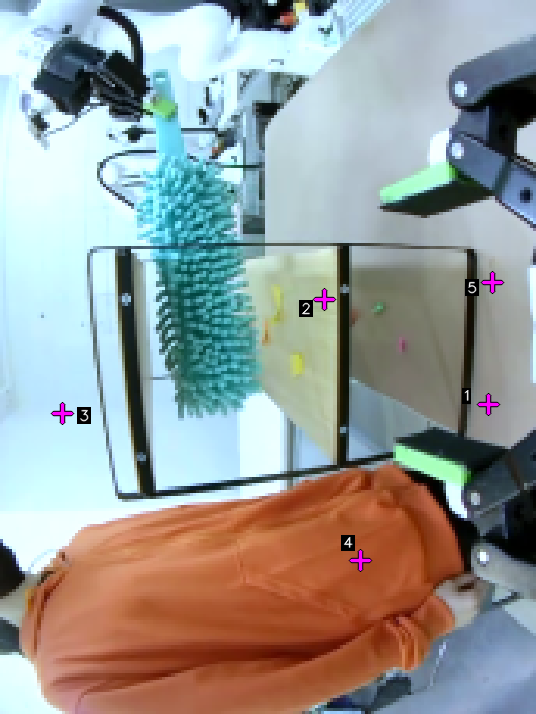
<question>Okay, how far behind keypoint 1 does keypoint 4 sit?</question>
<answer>About 10.6 cm</answer>
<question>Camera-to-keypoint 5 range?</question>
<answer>About 35.2 cm</answer>
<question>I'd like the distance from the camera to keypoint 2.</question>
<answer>About 36.2 cm</answer>
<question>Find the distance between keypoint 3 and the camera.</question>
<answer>About 309.2 cm</answer>
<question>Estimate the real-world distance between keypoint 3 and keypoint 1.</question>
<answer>About 336.7 cm</answer>
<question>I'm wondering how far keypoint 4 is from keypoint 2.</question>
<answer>About 34.7 cm</answer>
